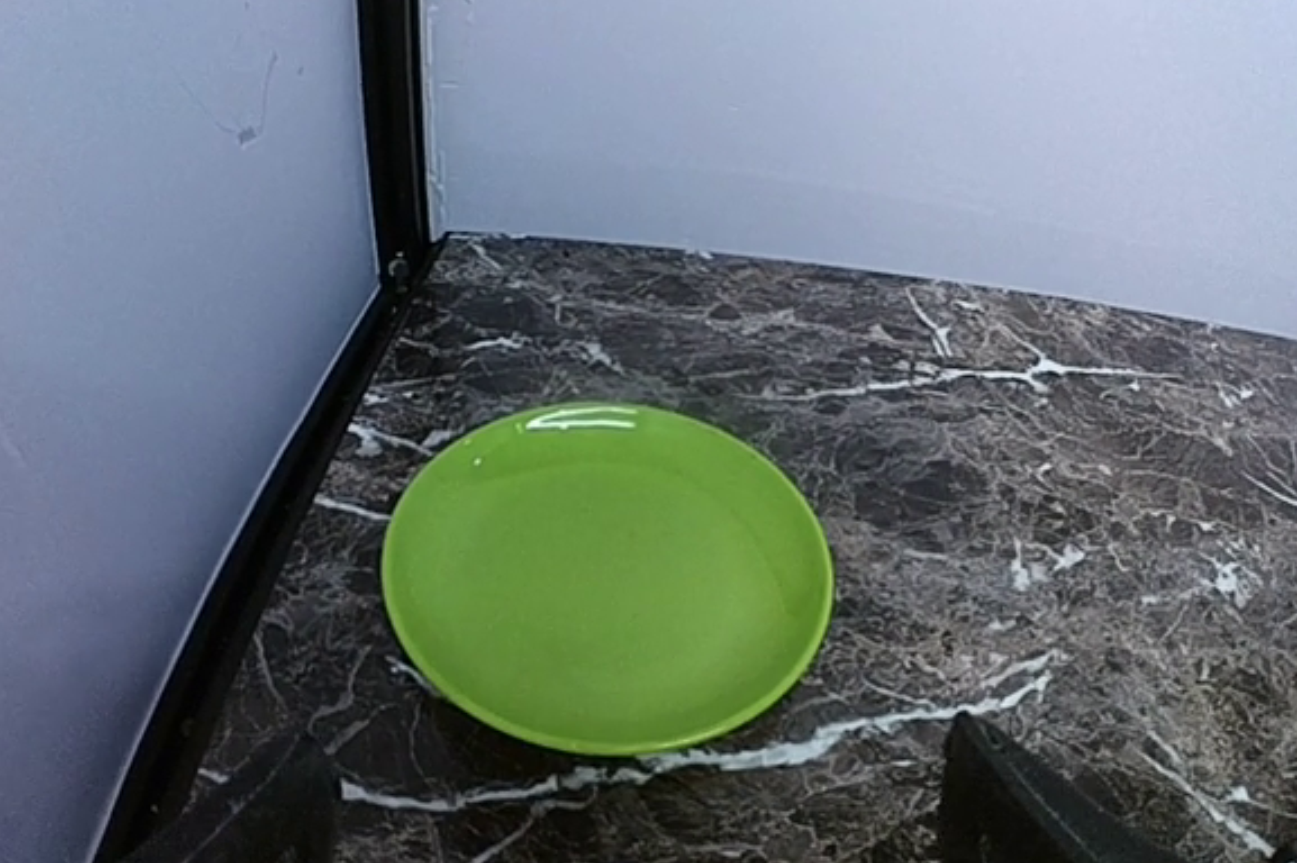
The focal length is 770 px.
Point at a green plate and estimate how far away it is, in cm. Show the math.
Location: (610, 578)
Endpoints: (383, 578), (832, 578)
Size in pixels = 832 - 383 = 449 px
Actual size ~ 14.7 cm
Depth = focal length * actual size / size in pixels = 770 * 14.7 / 449 = 25.2 cm
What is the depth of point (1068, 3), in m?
0.373
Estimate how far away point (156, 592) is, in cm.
24.7
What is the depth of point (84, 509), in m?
0.207
